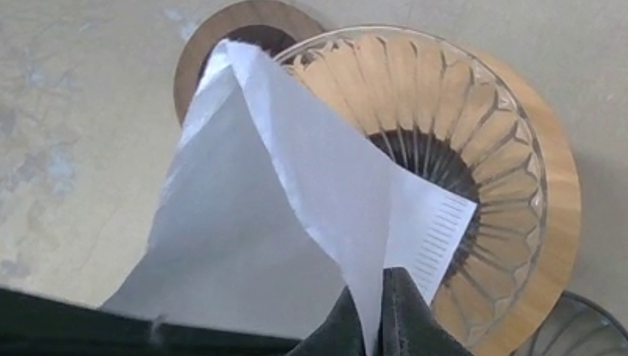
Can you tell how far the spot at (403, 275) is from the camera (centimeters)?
Roughly 13.5 cm
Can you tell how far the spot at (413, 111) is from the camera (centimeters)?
Roughly 22.5 cm
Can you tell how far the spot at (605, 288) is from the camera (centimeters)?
Roughly 33.5 cm
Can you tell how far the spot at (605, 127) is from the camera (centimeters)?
Roughly 34.2 cm
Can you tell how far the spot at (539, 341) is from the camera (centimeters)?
Roughly 33.8 cm
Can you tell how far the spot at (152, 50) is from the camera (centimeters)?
Roughly 43.2 cm
